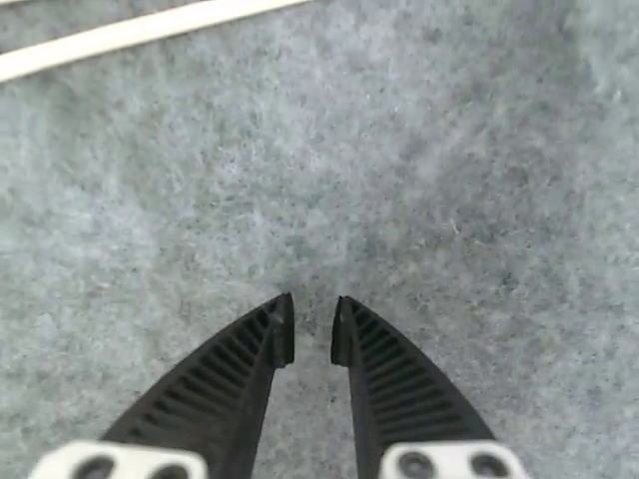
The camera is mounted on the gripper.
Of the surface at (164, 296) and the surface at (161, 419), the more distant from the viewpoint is the surface at (164, 296).
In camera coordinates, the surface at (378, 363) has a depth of 100 mm.
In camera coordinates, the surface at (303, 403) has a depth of 133 mm.
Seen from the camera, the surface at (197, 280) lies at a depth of 129 mm.
